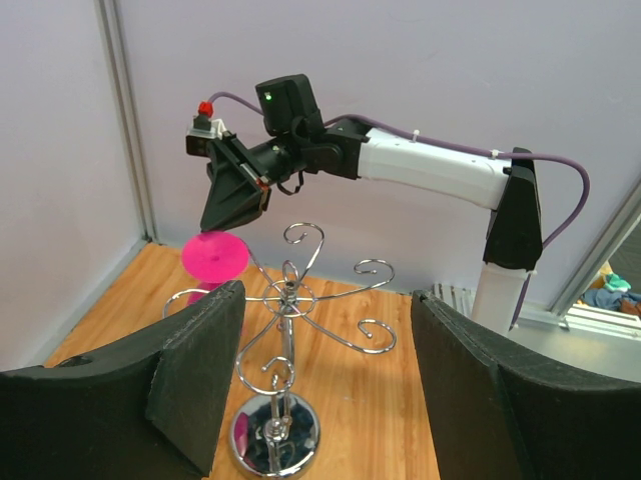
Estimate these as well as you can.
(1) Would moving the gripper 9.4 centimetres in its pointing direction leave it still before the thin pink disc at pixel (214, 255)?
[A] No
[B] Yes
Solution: B
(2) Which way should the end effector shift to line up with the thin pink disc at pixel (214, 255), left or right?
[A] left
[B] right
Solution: A
